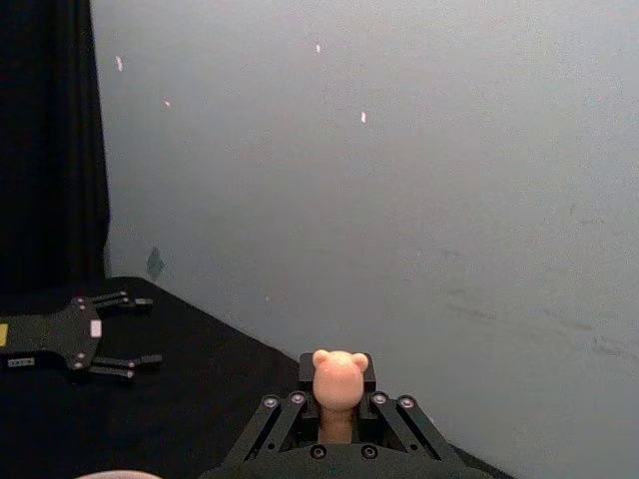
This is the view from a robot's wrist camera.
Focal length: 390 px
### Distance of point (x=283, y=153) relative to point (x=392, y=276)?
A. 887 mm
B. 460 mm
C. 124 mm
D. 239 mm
D

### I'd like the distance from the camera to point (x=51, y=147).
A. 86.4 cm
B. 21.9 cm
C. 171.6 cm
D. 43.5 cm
A

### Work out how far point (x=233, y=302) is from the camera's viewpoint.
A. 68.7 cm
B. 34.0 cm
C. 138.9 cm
A

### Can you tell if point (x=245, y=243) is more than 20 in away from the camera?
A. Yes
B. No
A

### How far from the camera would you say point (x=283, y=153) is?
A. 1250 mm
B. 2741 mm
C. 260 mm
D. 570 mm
D

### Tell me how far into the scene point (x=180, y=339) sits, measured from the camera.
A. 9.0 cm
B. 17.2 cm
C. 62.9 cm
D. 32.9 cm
C

